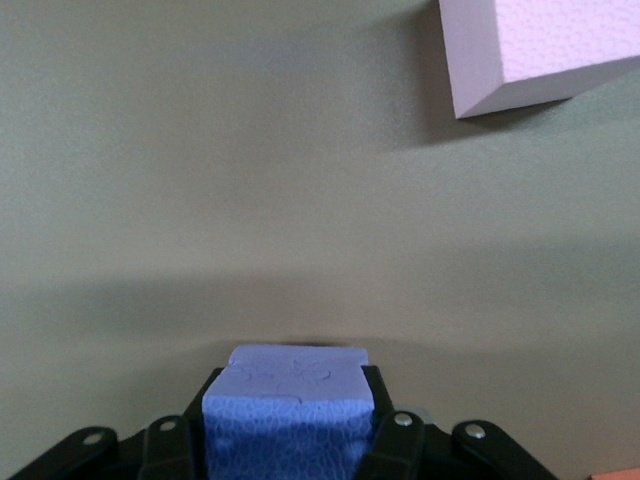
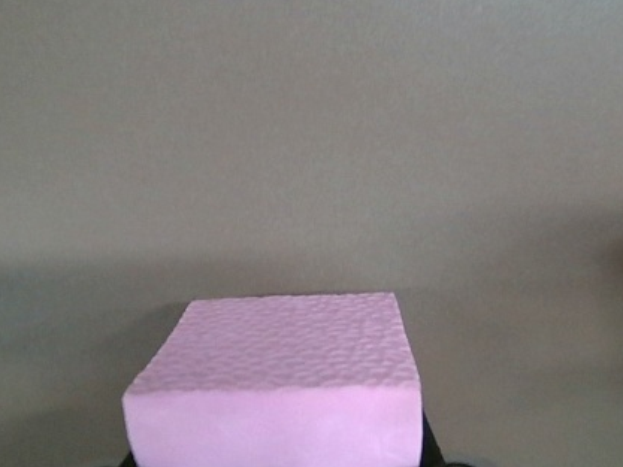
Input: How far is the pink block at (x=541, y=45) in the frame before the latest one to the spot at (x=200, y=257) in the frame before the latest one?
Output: Roughly 17.3 centimeters
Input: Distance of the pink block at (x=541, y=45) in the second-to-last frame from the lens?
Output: Roughly 12.3 centimeters
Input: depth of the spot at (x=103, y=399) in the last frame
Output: Roughly 21.0 centimeters
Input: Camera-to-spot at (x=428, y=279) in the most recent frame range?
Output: Roughly 19.9 centimeters
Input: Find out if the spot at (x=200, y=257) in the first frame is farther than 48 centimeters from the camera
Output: Nope
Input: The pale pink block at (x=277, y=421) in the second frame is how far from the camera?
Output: Roughly 11.2 centimeters
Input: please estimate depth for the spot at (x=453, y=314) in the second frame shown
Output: Roughly 20.2 centimeters
